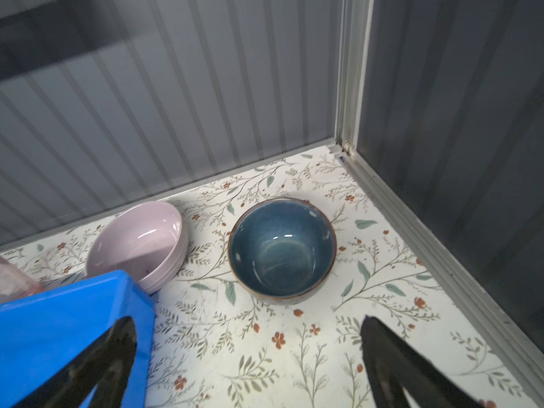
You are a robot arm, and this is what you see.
(1) If I'm looking through this camera, how far away is the side wall at (x=465, y=141) in inches? Reply in plain English.
Solution: Along the camera's viewing axis, the side wall at (x=465, y=141) is 11.7 in out.
(2) Which is closer: the lilac bowl at (x=138, y=240), the point at (x=316, y=256)? Reply in plain English.
Solution: Weighing the lilac bowl at (x=138, y=240) against the point at (x=316, y=256) for camera distance, the nearer is the point at (x=316, y=256).
(3) distance from the lilac bowl at (x=138, y=240) to the dark blue bowl at (x=283, y=249) in inches? Reply in plain English.
Solution: The real-world distance between the lilac bowl at (x=138, y=240) and the dark blue bowl at (x=283, y=249) is approximately 10.6 in.
(4) Looking at this photo, what's the depth of the point at (x=436, y=33) in inches? Reply in plain English.
Solution: The distance between the camera and the point at (x=436, y=33) comes out to 11.5 in.
(5) How long would a straight line from the point at (x=518, y=146) to the side wall at (x=465, y=141) be in inches? Reply in plain English.
Solution: The distance from the point at (x=518, y=146) to the side wall at (x=465, y=141) is 2.1 in.
